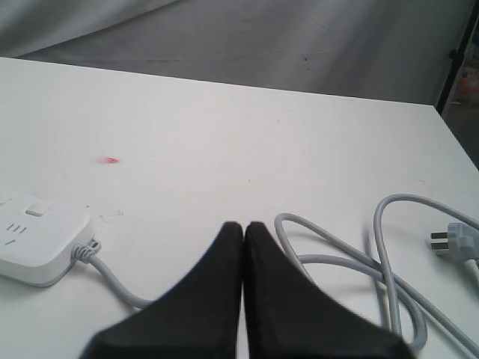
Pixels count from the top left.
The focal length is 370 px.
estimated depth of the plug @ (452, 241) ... 35.6 cm
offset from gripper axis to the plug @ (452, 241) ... right: 20.4 cm; down: 12.0 cm
